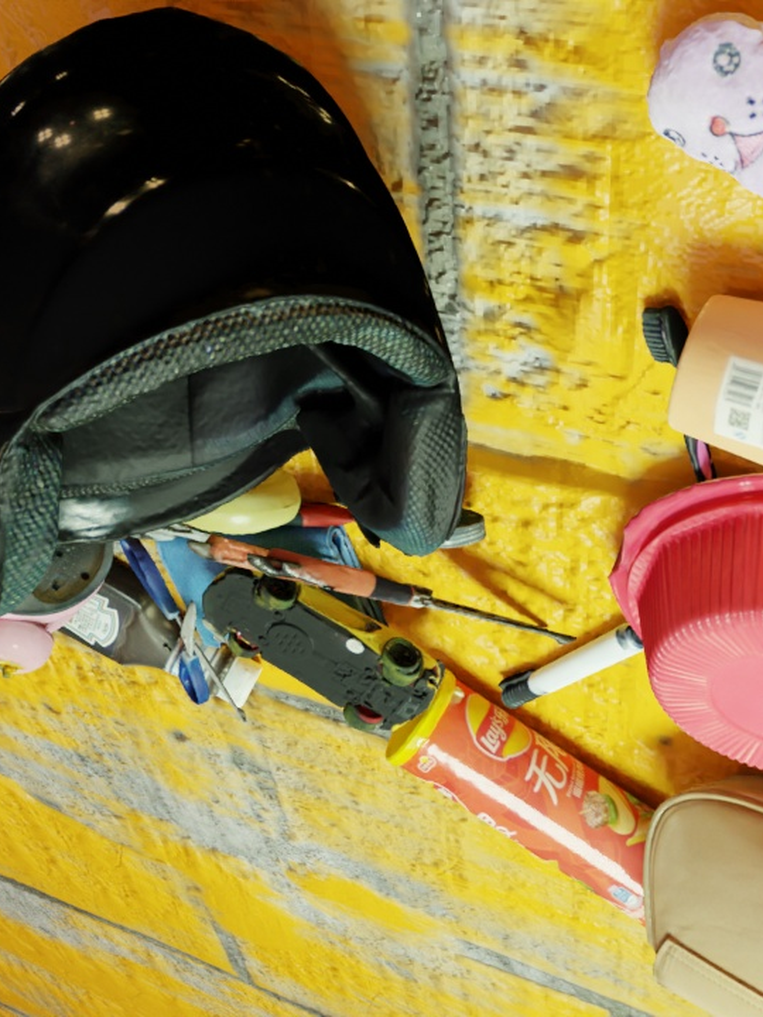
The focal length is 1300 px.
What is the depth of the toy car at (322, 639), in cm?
79.0
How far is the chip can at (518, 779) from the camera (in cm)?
84.3
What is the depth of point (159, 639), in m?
0.932
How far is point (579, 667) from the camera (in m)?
0.761
